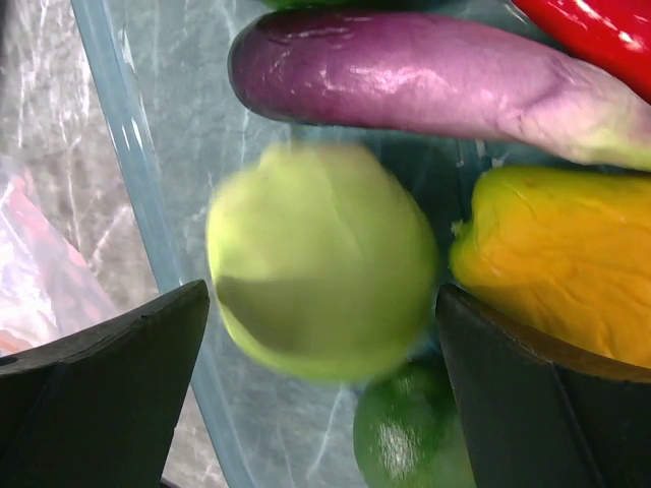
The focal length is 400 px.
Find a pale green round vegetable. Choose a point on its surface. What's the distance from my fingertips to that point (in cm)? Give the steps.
Where the fingertips would meet: pixel (318, 291), depth ≈ 14.9 cm
Pale green round vegetable: pixel (323, 254), depth ≈ 12.7 cm
Forward = object depth - fingertip depth = 12.7 - 14.9 = -2.2 cm
Right of the fingertips ≈ 0.2 cm
Down from the fingertips ≈ -1.4 cm
Distance = √(forward² + right² + down²) = √((-2.2)² + 0.2² + (-1.4)²) = 2.6 cm
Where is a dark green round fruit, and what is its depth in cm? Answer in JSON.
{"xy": [408, 436], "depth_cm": 16.2}
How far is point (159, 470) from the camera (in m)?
0.11
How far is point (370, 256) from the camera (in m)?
0.13
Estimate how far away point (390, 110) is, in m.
0.13
